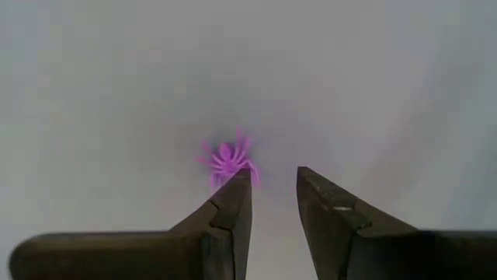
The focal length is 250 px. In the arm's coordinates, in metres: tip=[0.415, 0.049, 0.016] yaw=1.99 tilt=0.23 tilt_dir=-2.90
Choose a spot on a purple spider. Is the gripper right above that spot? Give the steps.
Purple spider: at (227, 160)
Spot straight below the gripper: (268, 171)
Gap right in the image ≈ -0.020 m
Gap up in the image ≈ 0.006 m
Image right, in the arm's axes = (cos(yaw), sin(yaw)) = (cos(1.99), sin(1.99)) = (-0.407, 0.913)
Image up, in the arm's axes = (-sin(yaw), cos(yaw)) = (-0.913, -0.407)
Move = gap right · image right + gap up · image up = -0.020 · (-0.407, 0.913) + 0.006 · (-0.913, -0.407) = (0.003, -0.021) m
Target = tip + move = (0.415, 0.049) + (0.003, -0.021) = (0.418, 0.028) m
Distance to move = √(0.003² + (-0.021)²) = 0.021 m
Lined up (within 0.02 m)? 0.021 ≥ 0.02, so no
